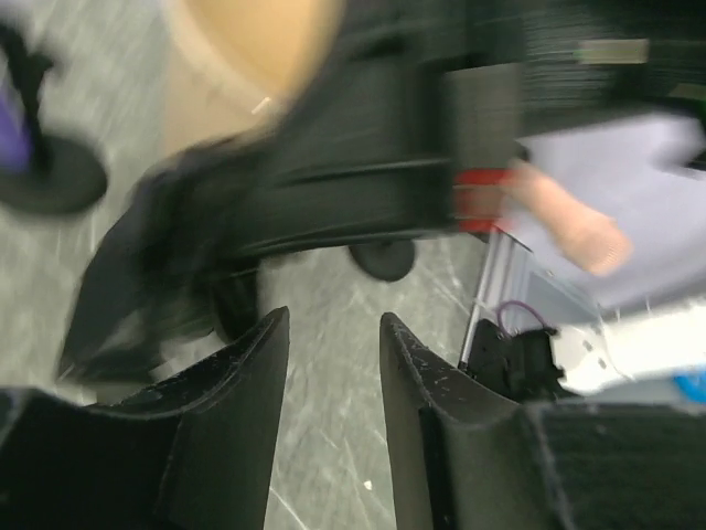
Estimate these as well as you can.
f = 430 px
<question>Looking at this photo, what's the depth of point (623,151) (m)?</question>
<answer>0.580 m.</answer>
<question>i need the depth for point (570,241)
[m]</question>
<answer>0.364 m.</answer>
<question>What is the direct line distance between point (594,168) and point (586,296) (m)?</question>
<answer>0.276 m.</answer>
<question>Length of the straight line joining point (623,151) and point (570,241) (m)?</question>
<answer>0.314 m.</answer>
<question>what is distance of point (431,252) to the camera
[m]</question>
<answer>0.660 m.</answer>
